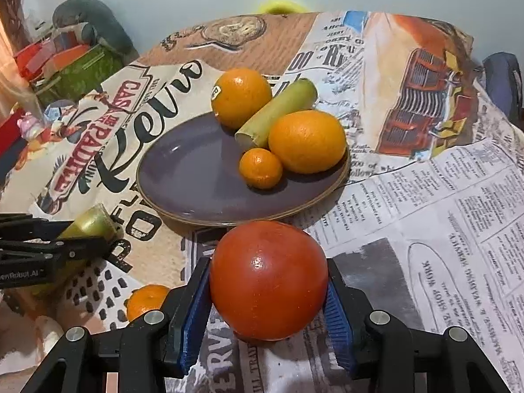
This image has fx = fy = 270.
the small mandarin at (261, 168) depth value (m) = 0.206
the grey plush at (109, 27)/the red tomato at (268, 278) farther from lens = grey plush
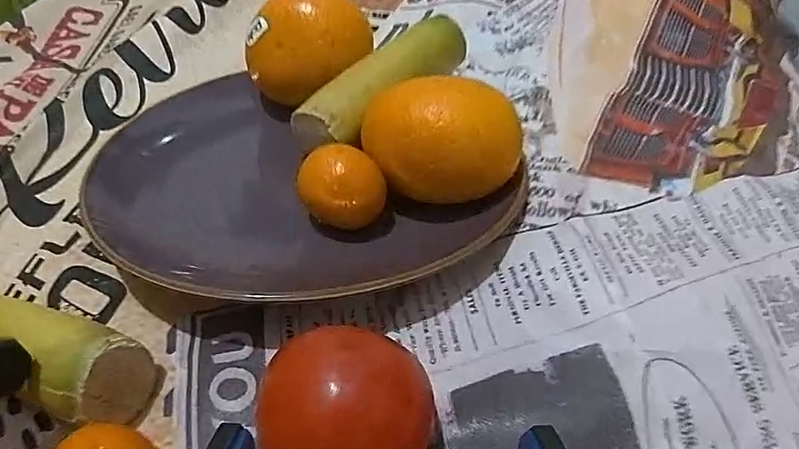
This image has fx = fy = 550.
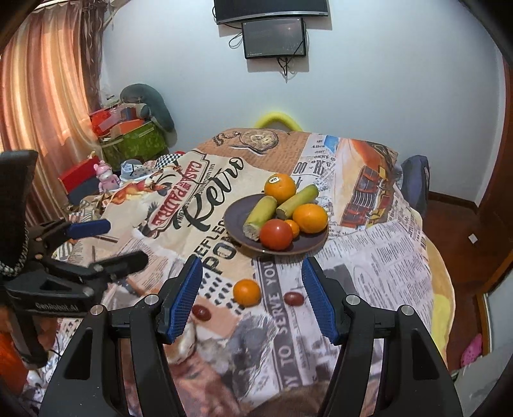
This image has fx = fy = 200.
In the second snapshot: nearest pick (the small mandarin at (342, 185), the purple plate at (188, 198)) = small mandarin
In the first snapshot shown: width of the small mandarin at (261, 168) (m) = 0.035
